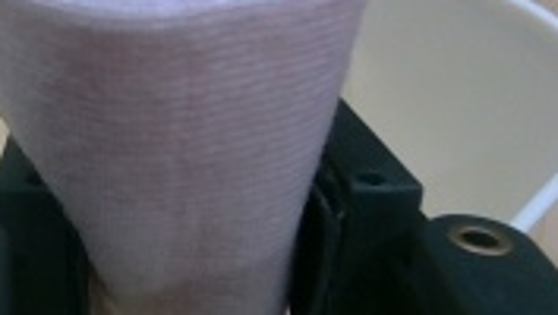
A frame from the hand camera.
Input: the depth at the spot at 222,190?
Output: 7.4 cm
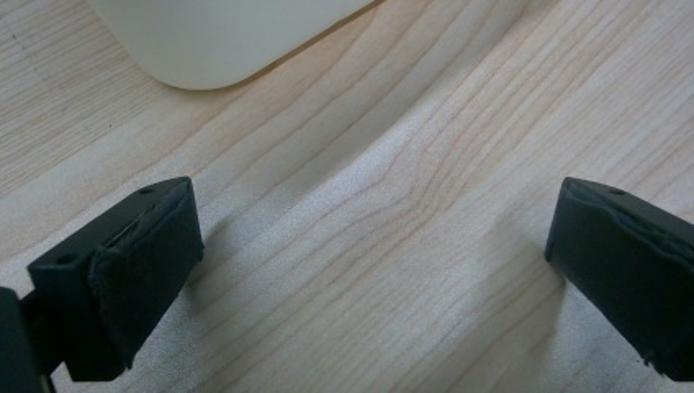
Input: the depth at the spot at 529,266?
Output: 9.4 cm
